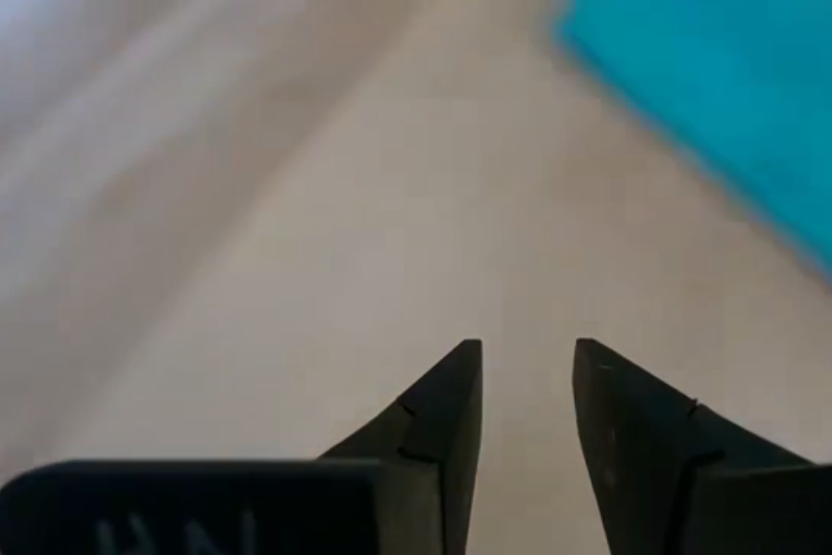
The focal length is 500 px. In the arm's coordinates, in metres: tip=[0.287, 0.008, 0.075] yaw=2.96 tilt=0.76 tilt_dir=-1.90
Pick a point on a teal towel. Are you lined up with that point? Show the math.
Teal towel: pixel (811, 107)
Going straight down, the gripper lands at: (478, 422)
Error right in the image ≈ 0.167 m
Error up in the image ≈ 0.155 m
Image right, in the arm's axes = (cos(yaw), sin(yaw)) = (cos(2.96), sin(2.96)) = (-0.984, 0.181)
Image up, in the arm's axes = (-sin(yaw), cos(yaw)) = (-0.181, -0.984)
Move = error right · image right + error up · image up = 0.167 · (-0.984, 0.181) + 0.155 · (-0.181, -0.984) = (-0.192, -0.122) m
Target = tip + move = (0.287, 0.008) + (-0.192, -0.122) = (0.095, -0.114) m
Length of the move = √((-0.192)² + (-0.122)²) = 0.227 m
Lined up (within 0.02 m)? 0.227 ≥ 0.02, so no
